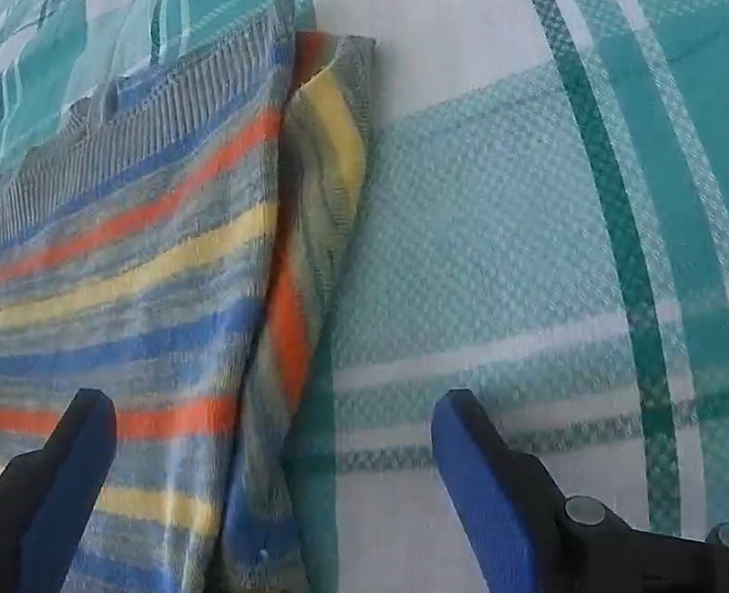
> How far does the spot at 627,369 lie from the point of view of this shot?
10.4 centimetres.
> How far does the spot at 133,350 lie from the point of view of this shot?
17.8 centimetres.
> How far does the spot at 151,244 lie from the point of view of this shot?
18.6 centimetres.
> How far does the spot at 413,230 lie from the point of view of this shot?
13.7 centimetres.
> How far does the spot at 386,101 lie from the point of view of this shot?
15.1 centimetres.
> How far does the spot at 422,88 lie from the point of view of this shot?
14.7 centimetres.
